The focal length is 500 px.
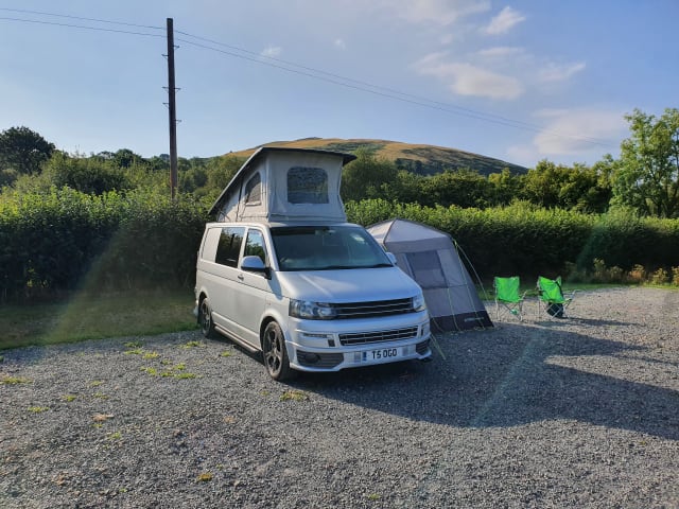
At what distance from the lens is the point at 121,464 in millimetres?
3977

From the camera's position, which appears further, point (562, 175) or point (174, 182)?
point (562, 175)

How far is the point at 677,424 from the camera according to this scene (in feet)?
15.9

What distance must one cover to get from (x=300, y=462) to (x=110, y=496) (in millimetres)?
1388

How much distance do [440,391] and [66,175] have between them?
2968 cm

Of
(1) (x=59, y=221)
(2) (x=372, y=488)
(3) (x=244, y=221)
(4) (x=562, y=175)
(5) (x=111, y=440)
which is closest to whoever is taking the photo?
(2) (x=372, y=488)

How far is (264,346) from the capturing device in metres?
6.39

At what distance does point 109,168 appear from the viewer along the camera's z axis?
30.9 metres

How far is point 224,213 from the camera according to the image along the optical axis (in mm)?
9922

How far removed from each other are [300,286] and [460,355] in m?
2.92

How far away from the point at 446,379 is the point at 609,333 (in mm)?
4728

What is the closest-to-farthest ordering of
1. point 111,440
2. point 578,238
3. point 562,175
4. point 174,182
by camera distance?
1. point 111,440
2. point 174,182
3. point 578,238
4. point 562,175

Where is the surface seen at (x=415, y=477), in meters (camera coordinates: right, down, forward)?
(0.57, 1.68, 3.78)

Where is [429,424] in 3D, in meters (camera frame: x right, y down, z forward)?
(0.86, 1.64, 4.83)

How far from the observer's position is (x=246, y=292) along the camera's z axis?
22.7ft

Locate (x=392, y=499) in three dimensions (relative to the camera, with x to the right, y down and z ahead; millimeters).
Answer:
(363, 1696, 3463)

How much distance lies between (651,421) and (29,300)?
12019 millimetres

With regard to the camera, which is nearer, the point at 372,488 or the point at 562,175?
the point at 372,488

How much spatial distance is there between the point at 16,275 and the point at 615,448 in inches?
469

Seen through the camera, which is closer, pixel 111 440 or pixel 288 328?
pixel 111 440

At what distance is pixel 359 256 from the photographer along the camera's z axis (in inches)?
271

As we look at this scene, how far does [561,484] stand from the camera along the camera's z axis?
145 inches

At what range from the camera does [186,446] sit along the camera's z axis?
432 cm
